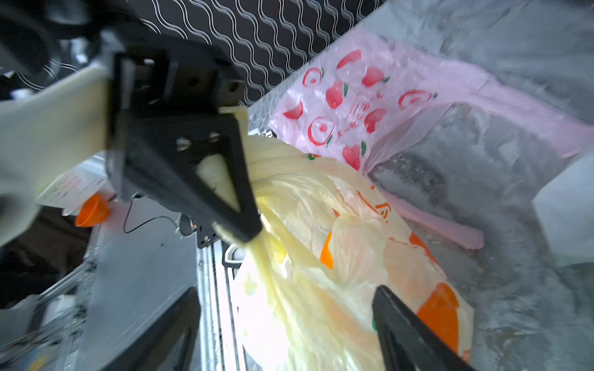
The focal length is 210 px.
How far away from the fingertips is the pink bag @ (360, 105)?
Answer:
40.8 centimeters.
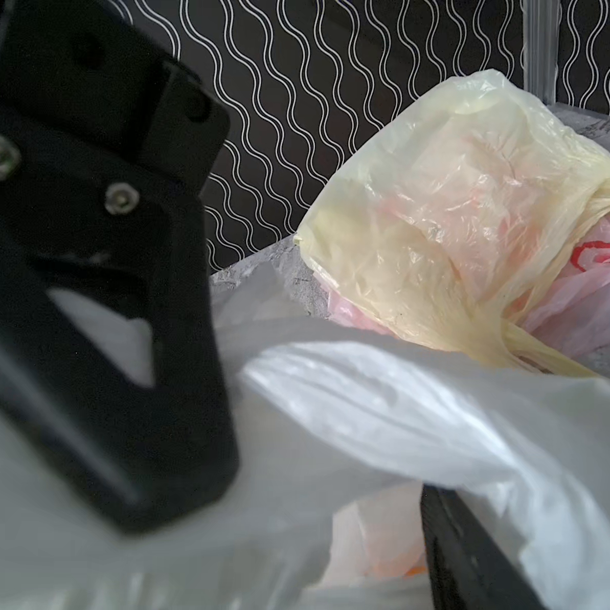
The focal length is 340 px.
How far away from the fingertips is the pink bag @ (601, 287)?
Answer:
33.5 centimeters.
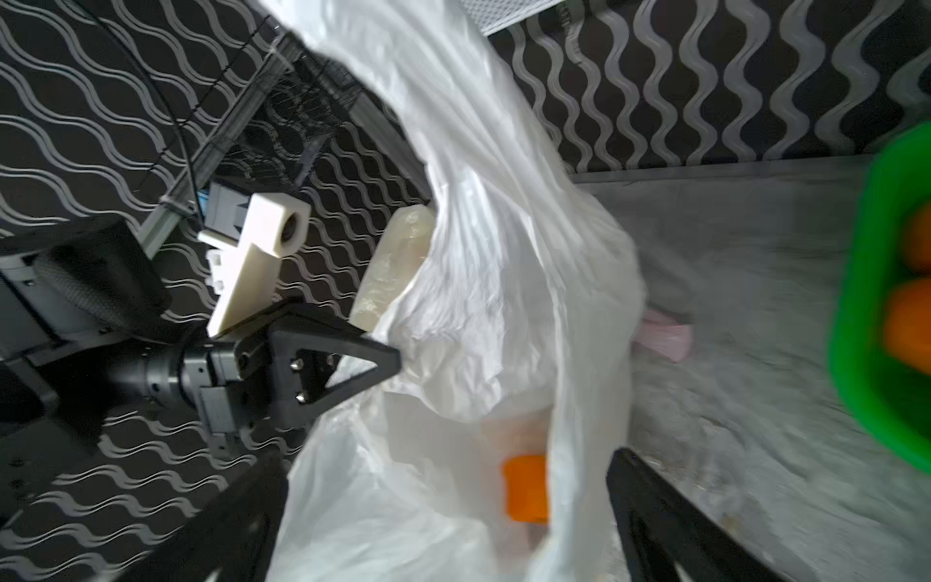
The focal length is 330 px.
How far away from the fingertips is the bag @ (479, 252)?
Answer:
11.8 centimeters.
